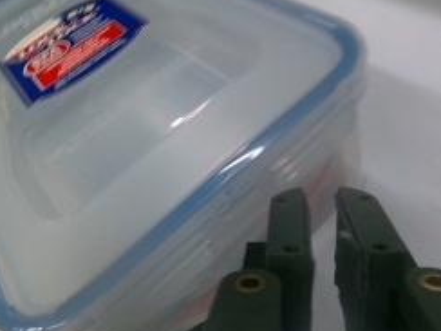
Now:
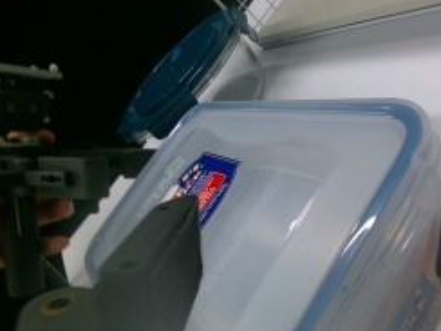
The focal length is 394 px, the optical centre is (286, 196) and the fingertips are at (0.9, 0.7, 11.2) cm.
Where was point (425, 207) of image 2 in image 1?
[332, 138]
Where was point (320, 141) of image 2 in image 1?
[249, 34]
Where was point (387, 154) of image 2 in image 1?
[315, 73]
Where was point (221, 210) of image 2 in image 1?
[109, 68]
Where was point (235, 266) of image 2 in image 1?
[107, 138]
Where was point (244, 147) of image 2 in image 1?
[155, 6]
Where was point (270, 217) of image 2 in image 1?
[158, 102]
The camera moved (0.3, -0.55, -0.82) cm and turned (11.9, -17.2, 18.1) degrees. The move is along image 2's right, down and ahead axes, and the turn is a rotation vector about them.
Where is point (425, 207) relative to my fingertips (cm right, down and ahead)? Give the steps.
In image 1: (332, 138)
Lens distortion: small
With the camera's turn undone = (332, 138) rotated by (-11.9, 17.2, -18.1) degrees = (448, 186)
Disparity in x = 448 - 425 = 23 px
Pixels from centre = 448 - 286 = 162 px
Depth = (focal length * move right - pixels from centre * move ahead) / disparity = (394 * 0.3 - 162 * (-0.82)) / 23 = (118.2 - (-132.84)) / 23 = 251.04 / 23 = 10.9 cm
Right of the camera = (x - centre x) * depth / focal length = (425 - 286) * 10.9 / 394 = 3.8 cm
Down from the camera = (y - centre y) * depth / focal length = (207 - 196) * 10.9 / 394 = 0.3 cm
Offset = (right, down, depth) - fingertips = (3.8, 0.3, 10.9) - (0.9, 0.7, 11.2) = (2.9, -0.4, -0.3) cm
Is that point where the fingertips would close? maybe
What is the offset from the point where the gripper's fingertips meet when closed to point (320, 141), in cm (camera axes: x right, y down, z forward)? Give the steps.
In image 1: (249, 34)
Lens distortion: small
With the camera's turn undone = (249, 34) rotated by (-11.9, 17.2, -18.1) degrees = (332, 123)
Disparity in y = 123 - 141 = -18 px
Pixels from centre = 123 - 196 = -73 px
Depth = (focal length * move down - pixels from centre * move ahead) / disparity = (394 * (-0.55) - (-73) * (-0.82)) / (-18) = (-216.7 - 59.86) / (-18) = -276.56 / (-18) = 15.4 cm
Right of the camera = (x - centre x) * depth / focal length = (320 - 286) * 15.4 / 394 = 1.3 cm
Down from the camera = (y - centre y) * depth / focal length = (141 - 196) * 15.4 / 394 = -2.1 cm
Offset = (right, down, depth) - fingertips = (1.3, -2.1, 15.4) - (0.9, 0.7, 11.2) = (0.4, -2.8, 4.2) cm
Is that point where the fingertips would close? no
